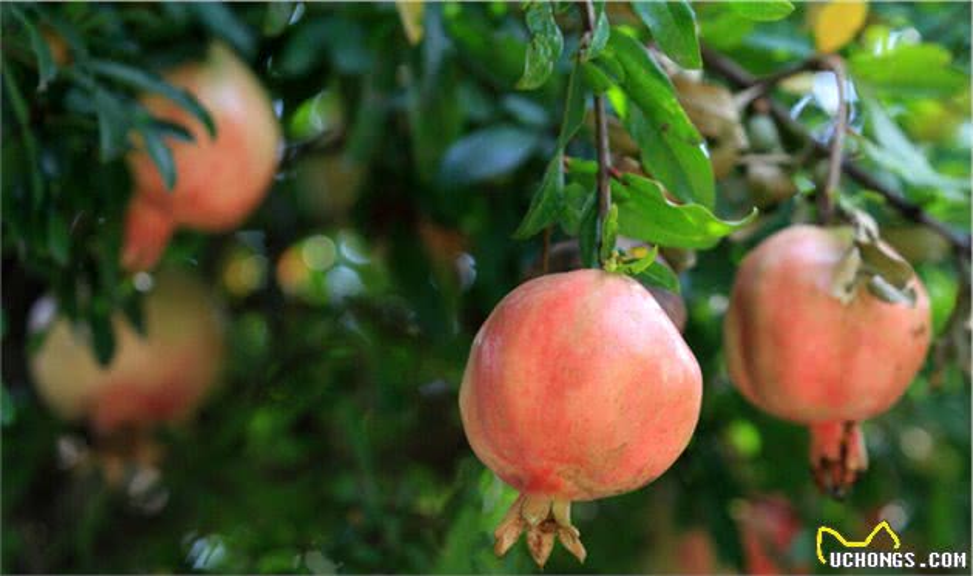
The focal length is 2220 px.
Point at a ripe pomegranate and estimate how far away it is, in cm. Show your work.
Location: (575, 397)
Edge pixels: (532, 555), (618, 277)
Span in pixels = √((618 − 532)² + (555 − 277)²) = 291 px
Actual span ≈ 9.5 cm
Depth = focal length × actual span ÷ span in pixels = 2220 × 9.5 ÷ 291 = 72.5 cm
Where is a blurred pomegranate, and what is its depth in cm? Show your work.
Location: (820, 346)
Edge pixels: (777, 235), (867, 464)
Span in pixels = √((867 − 777)² + (464 − 235)²) = 246 px
Actual span ≈ 9.6 cm
Depth = focal length × actual span ÷ span in pixels = 2220 × 9.6 ÷ 246 = 86.6 cm
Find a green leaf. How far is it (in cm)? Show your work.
Location: (663, 125)
Edge pixels: (618, 34), (705, 206)
Span in pixels = √((705 − 618)² + (206 − 34)²) = 193 px
Actual span ≈ 7.2 cm
Depth = focal length × actual span ÷ span in pixels = 2220 × 7.2 ÷ 193 = 82.8 cm
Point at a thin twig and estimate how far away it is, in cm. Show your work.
Location: (834, 142)
Edge pixels: (827, 223), (840, 59)
Span in pixels = √((840 − 827)² + (223 − 59)²) = 165 px
Actual span ≈ 6.8 cm
Depth = focal length × actual span ÷ span in pixels = 2220 × 6.8 ÷ 165 = 91.5 cm
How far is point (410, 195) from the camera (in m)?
1.202
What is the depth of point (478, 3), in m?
1.087
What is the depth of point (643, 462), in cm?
72.1
